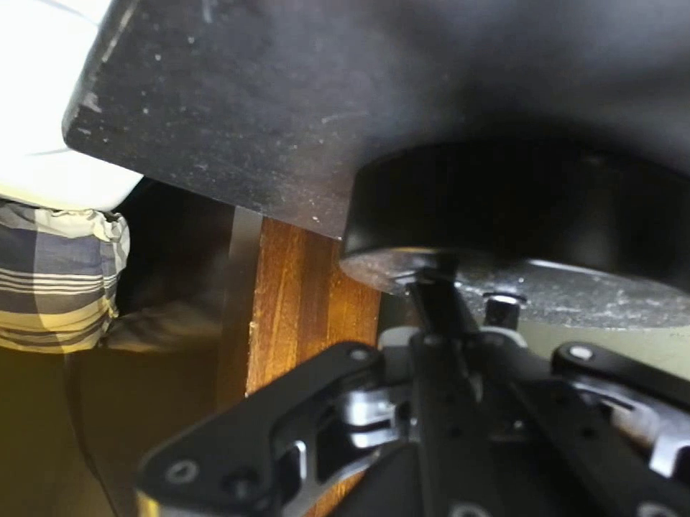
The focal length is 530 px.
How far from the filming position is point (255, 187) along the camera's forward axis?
21.9 centimetres

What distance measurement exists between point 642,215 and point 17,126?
1.384 feet

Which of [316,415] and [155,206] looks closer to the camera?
[316,415]

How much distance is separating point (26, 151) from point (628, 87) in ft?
1.479

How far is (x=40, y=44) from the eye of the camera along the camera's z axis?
34.9 centimetres

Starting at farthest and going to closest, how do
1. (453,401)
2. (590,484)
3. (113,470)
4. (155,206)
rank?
(113,470), (155,206), (453,401), (590,484)

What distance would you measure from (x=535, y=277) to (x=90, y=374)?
150.1cm

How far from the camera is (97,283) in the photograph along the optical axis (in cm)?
66.4

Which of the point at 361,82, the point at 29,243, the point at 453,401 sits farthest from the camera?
the point at 29,243

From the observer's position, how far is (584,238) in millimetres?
129

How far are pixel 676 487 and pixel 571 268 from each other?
0.202 feet

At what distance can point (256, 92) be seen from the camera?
13.4 centimetres

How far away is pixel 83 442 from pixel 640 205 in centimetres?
170.3

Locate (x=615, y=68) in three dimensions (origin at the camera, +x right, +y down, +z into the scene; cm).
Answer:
(5.2, -3.6, 10.2)

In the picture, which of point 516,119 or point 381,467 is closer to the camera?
point 381,467

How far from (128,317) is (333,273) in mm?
683

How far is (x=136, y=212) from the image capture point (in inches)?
27.31

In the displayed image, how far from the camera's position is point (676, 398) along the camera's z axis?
10.6 cm

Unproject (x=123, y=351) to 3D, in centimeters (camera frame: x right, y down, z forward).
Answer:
(-50.0, 21.1, 118.3)

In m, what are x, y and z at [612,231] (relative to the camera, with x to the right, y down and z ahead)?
(0.065, -0.007, 0.130)

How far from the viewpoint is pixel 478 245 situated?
13.4cm

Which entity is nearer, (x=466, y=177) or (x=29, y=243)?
(x=466, y=177)

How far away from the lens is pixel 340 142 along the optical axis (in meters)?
0.158
